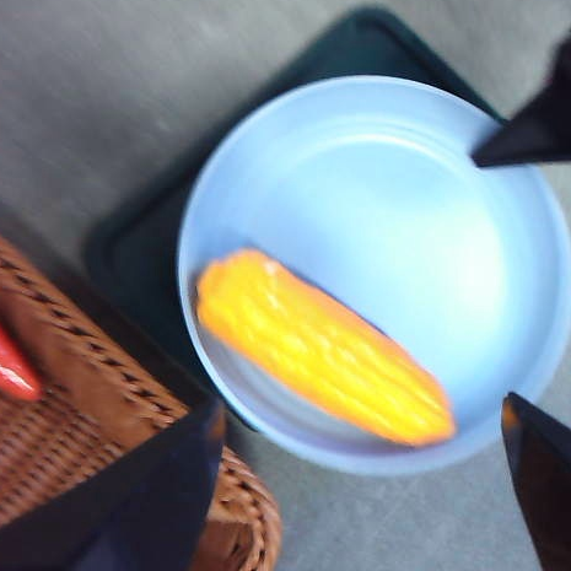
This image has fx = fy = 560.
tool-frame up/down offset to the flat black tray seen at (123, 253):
3.2 cm down
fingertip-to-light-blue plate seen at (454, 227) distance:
23.5 cm
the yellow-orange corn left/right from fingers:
2.3 cm to the left
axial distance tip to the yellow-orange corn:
14.5 cm
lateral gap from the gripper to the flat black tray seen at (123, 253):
14.4 cm to the left
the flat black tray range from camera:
33.1 cm
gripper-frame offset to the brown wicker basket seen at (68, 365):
15.0 cm to the left, 6.9 cm down, 14.2 cm forward
